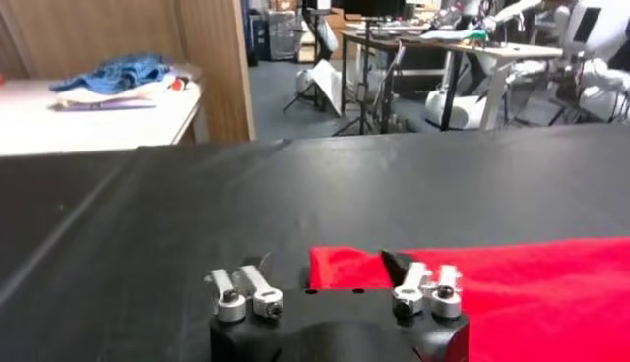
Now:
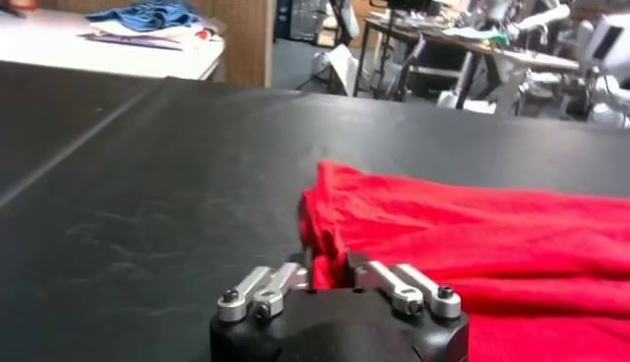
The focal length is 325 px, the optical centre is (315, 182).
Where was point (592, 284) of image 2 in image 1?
out of view
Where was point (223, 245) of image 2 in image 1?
out of view
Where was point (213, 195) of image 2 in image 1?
[191, 311]
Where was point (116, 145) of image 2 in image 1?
[80, 254]
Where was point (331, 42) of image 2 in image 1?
[311, 58]
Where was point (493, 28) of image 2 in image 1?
[470, 24]
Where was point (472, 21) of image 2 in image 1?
[448, 19]
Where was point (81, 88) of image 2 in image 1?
[45, 178]
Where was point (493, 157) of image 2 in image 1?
[500, 190]
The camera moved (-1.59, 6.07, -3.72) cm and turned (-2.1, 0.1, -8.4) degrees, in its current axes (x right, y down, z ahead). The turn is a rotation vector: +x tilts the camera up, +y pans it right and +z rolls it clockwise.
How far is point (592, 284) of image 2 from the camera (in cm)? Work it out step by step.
Same point in image 1: out of view, so can't triangulate
Depth: about 24.3 cm
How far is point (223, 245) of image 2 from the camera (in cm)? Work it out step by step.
Same point in image 1: out of view, so can't triangulate
Depth: about 22.7 cm
